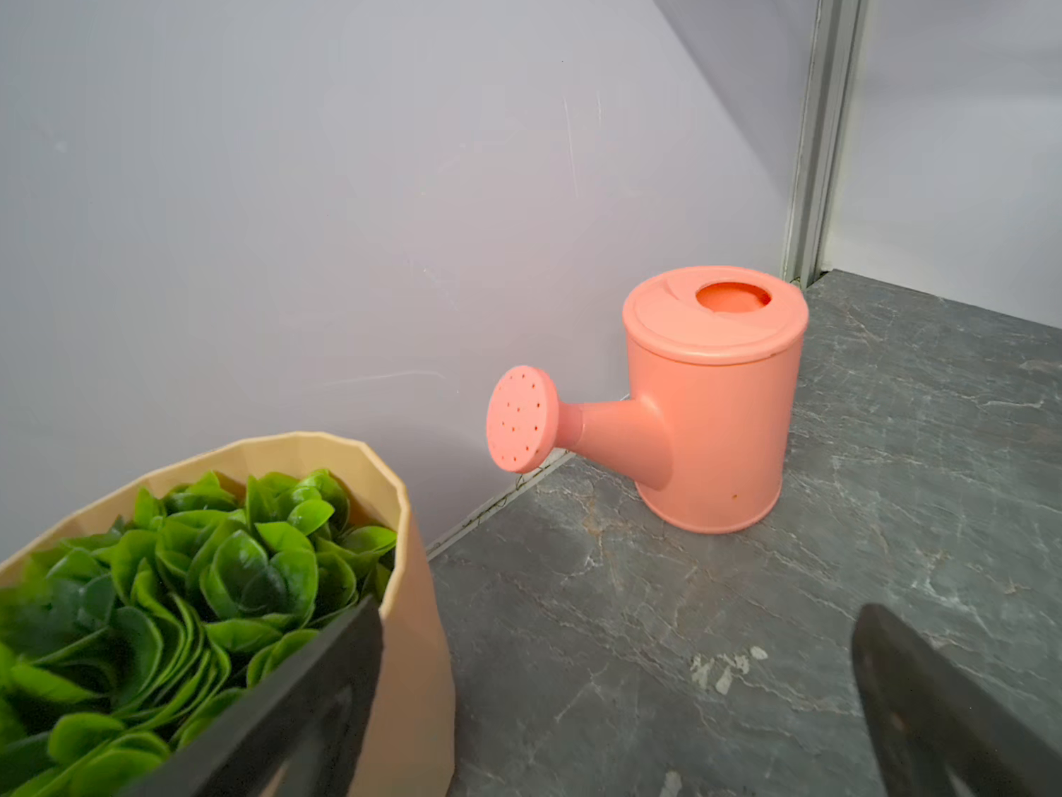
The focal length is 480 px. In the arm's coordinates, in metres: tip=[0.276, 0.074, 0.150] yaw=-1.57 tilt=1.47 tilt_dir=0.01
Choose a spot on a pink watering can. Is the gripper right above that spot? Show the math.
Pink watering can: at (715, 324)
Spot straight below the gripper: below the image
Offset right in the image ≈ 0.056 m
Offset up in the image ≈ 0.155 m
Image right, in the arm's axes = (cos(yaw), sin(yaw)) = (cos(-1.57), sin(-1.57)) = (0.001, -1.000)
Image up, in the arm's axes = (-sin(yaw), cos(yaw)) = (1.000, 0.001)
Move = offset right × image right + offset up × image up = 0.056 × (0.001, -1.000) + 0.155 × (1.000, 0.001) = (0.155, -0.056) m
Goal = tip + move = (0.276, 0.074) + (0.155, -0.056) = (0.431, 0.018) m
Length of the move = √(0.155² + (-0.056)²) = 0.165 m
Lined up (within 0.02 m)? 0.165 ≥ 0.02, so no
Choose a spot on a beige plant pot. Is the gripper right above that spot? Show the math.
Beige plant pot: at (409, 739)
Spot straight below the gripper: below the image
Offset right in the image ≈ -0.065 m
Offset up in the image ≈ 0.016 m
Image right, in the arm's axes = (cos(yaw), sin(yaw)) = (cos(-1.57), sin(-1.57)) = (0.001, -1.000)
Image up, in the arm's axes = (-sin(yaw), cos(yaw)) = (1.000, 0.001)
Move = offset right × image right + offset up × image up = -0.065 × (0.001, -1.000) + 0.016 × (1.000, 0.001) = (0.016, 0.065) m
Goal = tip + move = (0.276, 0.074) + (0.016, 0.065) = (0.292, 0.139) m
Length of the move = √(0.016² + 0.065²) = 0.067 m
Lined up (within 0.02 m)? 0.067 ≥ 0.02, so no
